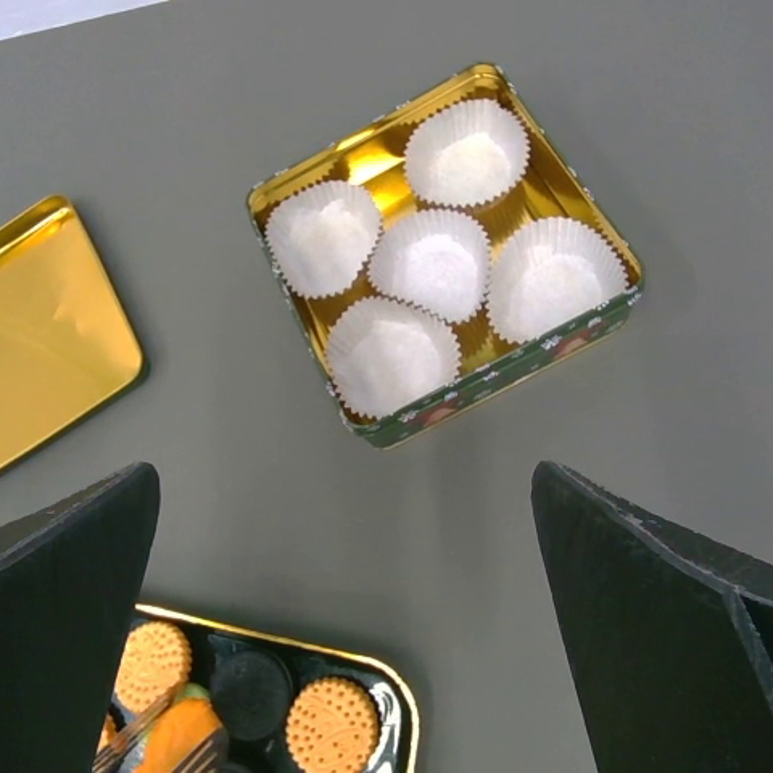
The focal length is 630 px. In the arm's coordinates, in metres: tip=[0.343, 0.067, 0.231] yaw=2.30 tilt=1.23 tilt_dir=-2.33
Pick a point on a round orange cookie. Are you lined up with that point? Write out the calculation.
Round orange cookie: at (332, 720)
Going straight down, the gripper lands at: (440, 557)
Gap right in the picture ≈ -0.057 m
Gap up in the picture ≈ -0.080 m
Picture right, in the arm's axes = (cos(yaw), sin(yaw)) = (cos(2.30), sin(2.30)) = (-0.666, 0.746)
Picture up, in the arm's axes = (-sin(yaw), cos(yaw)) = (-0.746, -0.666)
Move = gap right × picture right + gap up × picture up = -0.057 × (-0.666, 0.746) + (-0.080) × (-0.746, -0.666) = (0.098, 0.011) m
Target = tip + move = (0.343, 0.067) + (0.098, 0.011) = (0.441, 0.078) m
Length of the move = √(0.098² + 0.011²) = 0.099 m
Lined up (within 0.02 m)? 0.099 ≥ 0.02, so no
